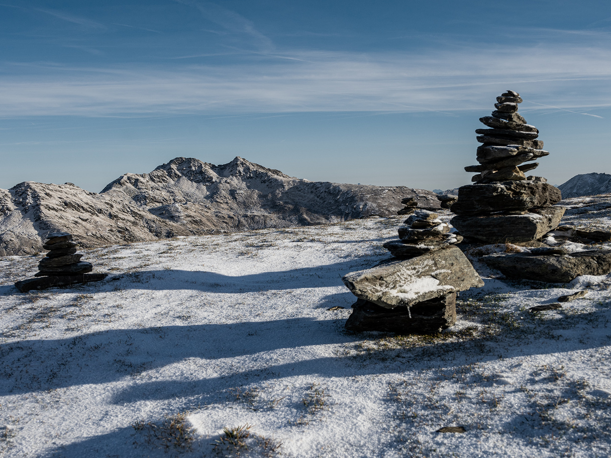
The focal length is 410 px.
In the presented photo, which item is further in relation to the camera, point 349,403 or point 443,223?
point 443,223

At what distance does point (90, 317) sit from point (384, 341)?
38.5 ft

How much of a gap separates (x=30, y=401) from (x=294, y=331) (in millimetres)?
8308

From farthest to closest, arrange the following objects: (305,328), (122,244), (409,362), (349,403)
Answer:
(122,244) > (305,328) > (409,362) > (349,403)

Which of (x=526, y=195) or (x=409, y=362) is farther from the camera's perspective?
(x=526, y=195)

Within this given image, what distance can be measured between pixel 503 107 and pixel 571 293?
996 cm

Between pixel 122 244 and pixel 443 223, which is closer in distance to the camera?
pixel 443 223

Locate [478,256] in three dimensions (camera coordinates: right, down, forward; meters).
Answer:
(8.23, 1.34, 20.70)

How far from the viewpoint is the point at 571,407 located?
9752 millimetres

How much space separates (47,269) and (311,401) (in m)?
17.2

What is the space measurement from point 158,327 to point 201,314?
194 cm

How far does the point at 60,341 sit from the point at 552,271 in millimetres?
18946

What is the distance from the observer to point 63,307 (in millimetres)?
17570

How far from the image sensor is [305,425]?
9518 mm

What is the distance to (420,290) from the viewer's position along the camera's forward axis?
14.1 metres

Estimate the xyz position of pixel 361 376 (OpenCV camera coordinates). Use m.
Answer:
(1.52, 4.12, 11.73)

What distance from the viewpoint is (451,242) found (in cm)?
1687

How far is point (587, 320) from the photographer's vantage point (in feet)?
46.5

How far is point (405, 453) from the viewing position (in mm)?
8639

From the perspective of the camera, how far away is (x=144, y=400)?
10.8 meters

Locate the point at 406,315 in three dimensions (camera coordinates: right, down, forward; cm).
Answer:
(335, 292, 1434)

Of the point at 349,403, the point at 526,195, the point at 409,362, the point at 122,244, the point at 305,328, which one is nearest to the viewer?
the point at 349,403

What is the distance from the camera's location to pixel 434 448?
28.6 feet
